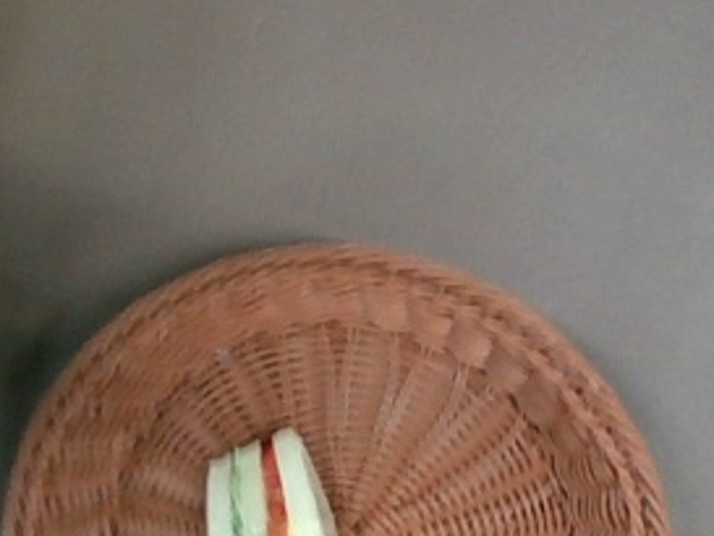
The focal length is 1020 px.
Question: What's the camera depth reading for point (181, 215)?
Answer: Roughly 482 mm.

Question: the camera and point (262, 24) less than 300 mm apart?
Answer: Nope.

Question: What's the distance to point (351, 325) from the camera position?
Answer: Roughly 462 mm.

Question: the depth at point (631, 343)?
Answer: Roughly 464 mm.

